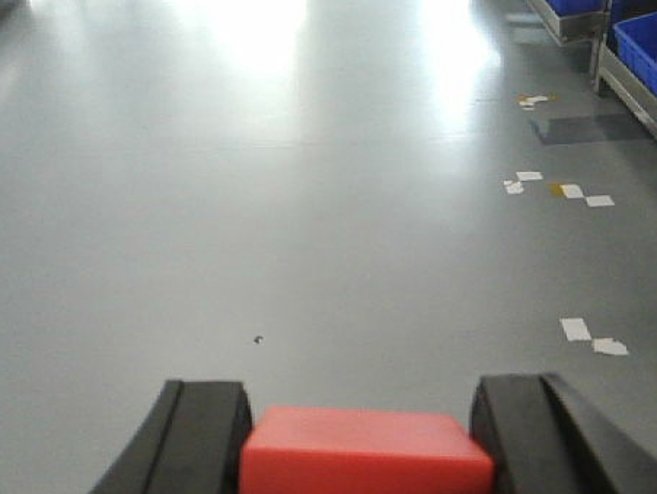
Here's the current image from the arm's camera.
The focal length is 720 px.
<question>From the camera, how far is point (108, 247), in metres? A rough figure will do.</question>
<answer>1.90 metres</answer>
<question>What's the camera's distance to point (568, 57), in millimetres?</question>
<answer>2729 millimetres</answer>
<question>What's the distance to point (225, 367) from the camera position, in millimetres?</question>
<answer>1514 millimetres</answer>
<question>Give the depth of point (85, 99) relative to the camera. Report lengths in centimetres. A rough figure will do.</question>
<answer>267 centimetres</answer>
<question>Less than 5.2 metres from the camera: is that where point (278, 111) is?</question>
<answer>yes</answer>
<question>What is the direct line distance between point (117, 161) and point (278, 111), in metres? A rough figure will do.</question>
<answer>0.57 metres</answer>
